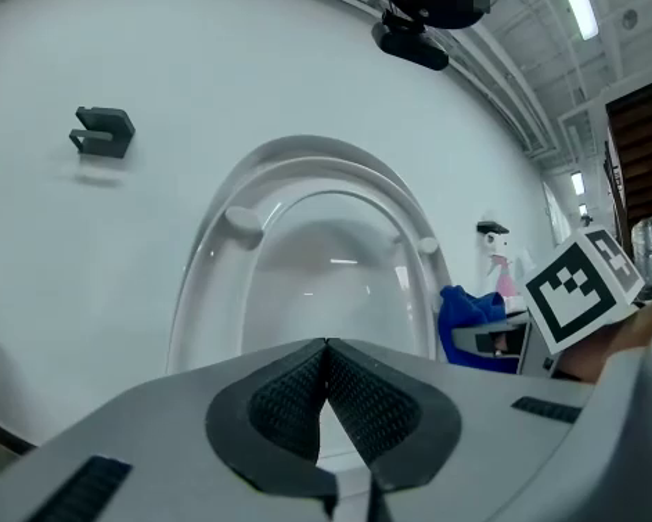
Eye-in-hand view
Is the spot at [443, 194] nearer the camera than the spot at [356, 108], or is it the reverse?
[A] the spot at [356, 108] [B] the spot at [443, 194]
A
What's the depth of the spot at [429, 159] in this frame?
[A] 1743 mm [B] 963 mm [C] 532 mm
B
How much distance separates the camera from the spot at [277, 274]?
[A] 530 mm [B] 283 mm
B
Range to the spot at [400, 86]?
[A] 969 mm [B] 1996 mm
A
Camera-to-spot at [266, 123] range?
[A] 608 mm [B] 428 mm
A
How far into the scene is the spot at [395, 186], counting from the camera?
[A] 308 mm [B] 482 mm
A
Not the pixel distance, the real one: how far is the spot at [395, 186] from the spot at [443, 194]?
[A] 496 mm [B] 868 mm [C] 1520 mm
B
